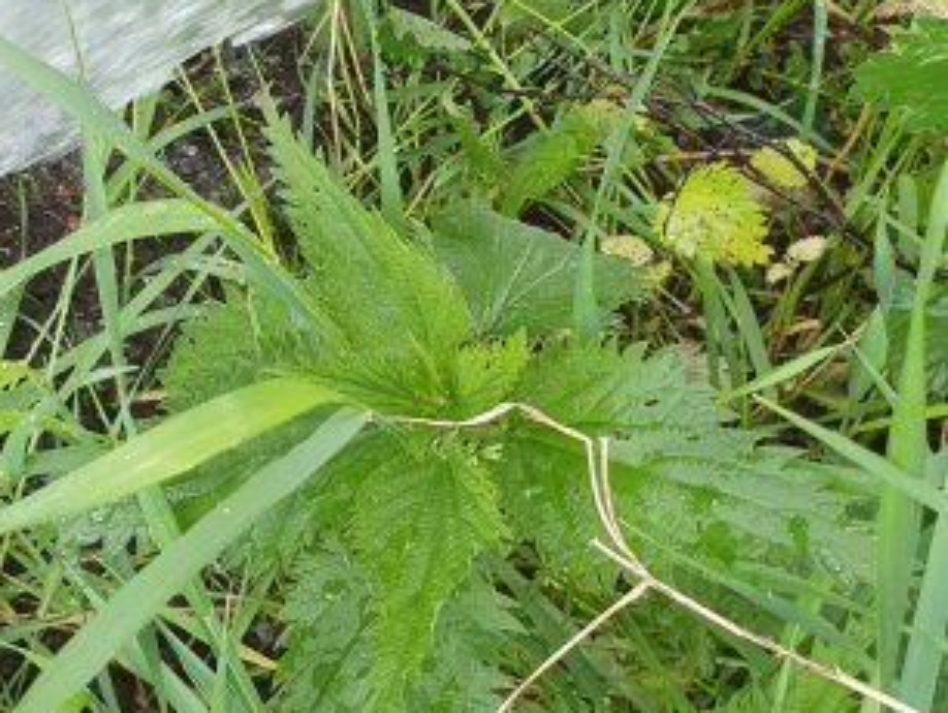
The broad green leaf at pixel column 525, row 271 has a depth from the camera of 31.8 inches.
